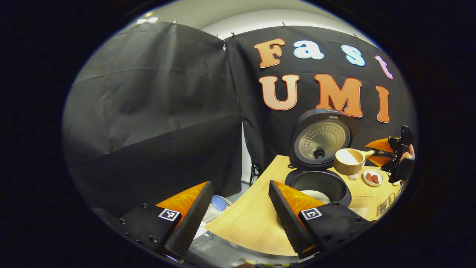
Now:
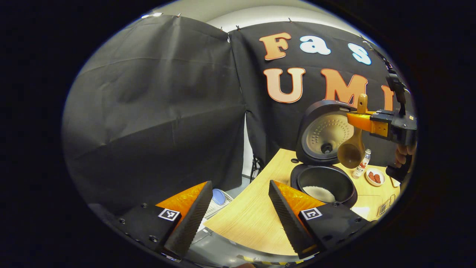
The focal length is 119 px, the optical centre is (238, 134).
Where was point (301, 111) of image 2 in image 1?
[295, 118]
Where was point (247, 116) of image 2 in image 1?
[244, 124]
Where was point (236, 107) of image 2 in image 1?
[233, 116]
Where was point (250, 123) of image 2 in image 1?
[248, 131]
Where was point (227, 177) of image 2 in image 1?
[226, 184]
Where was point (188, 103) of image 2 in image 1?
[187, 113]
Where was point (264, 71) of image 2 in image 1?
[260, 79]
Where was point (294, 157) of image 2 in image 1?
[289, 163]
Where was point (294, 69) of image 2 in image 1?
[288, 76]
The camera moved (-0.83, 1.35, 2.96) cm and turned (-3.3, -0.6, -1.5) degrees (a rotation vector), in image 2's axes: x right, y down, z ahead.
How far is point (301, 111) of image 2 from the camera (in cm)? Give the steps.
Same point in image 1: (295, 118)
Lens distortion: too large to triangulate
Depth ≈ 75.6 cm
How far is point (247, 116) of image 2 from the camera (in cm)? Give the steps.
Same point in image 1: (244, 124)
Lens distortion: small
Without the rotation = (244, 124) rotated by (3.3, 0.6, 1.5) degrees = (246, 117)
Shift in x = 246 − 247 = -1 px, too small to triangulate
Depth ≈ 107.5 cm
